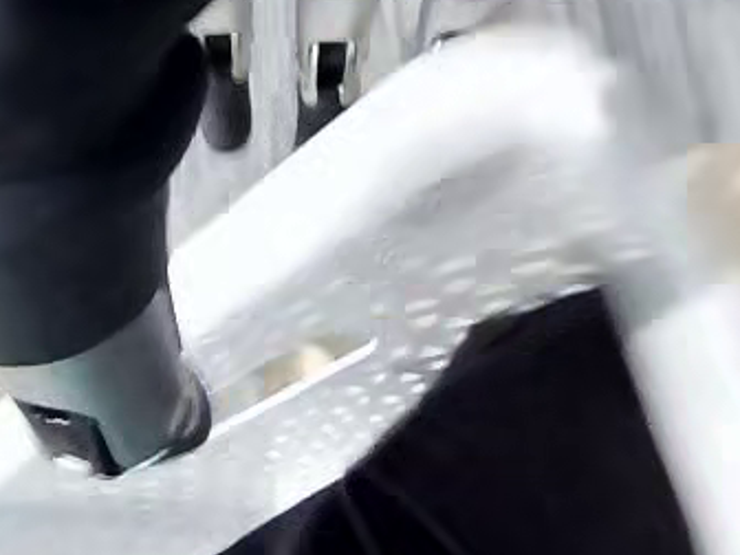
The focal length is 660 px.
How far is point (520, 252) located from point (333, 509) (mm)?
111 millimeters
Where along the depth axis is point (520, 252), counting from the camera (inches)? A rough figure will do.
6 inches
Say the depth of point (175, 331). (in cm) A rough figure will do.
8 centimeters
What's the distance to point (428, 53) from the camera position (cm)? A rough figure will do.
14 centimeters
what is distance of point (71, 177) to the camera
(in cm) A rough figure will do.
5 centimeters
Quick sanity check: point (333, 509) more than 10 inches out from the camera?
nope
